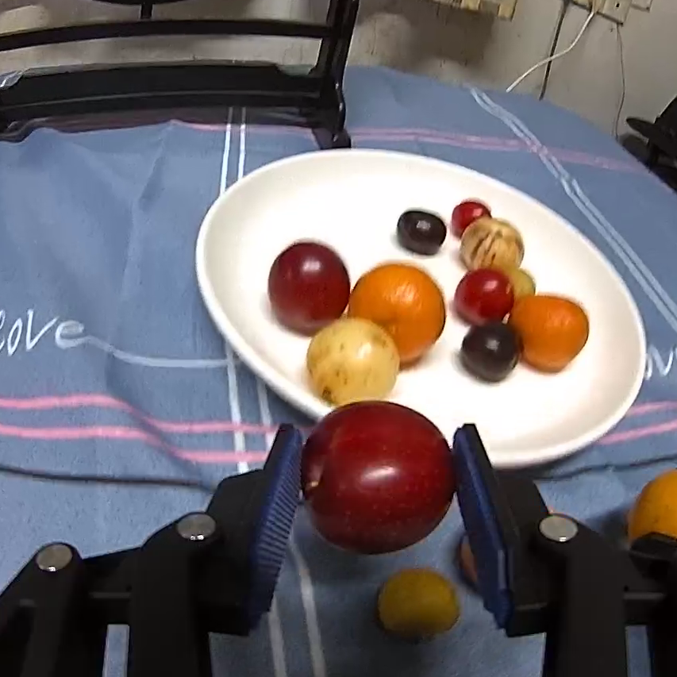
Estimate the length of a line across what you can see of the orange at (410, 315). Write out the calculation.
Actual span: about 4.3 cm
Edge pixels: (366, 273), (436, 339)
Span in pixels = sqrt((436 - 366)^2 + (339 - 273)^2) = 96 px
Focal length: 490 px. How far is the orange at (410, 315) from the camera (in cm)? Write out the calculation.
Distance from the camera = focal length * actual span / span in pixels = 490 * 4.3 / 96 = 21.9 cm
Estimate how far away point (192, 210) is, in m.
0.299
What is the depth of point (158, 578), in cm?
6.2
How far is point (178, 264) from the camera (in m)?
0.257
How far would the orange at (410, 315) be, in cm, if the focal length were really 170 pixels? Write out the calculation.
Distance from the camera = focal length * actual span / span in pixels = 170 * 4.3 / 96 = 7.6 cm
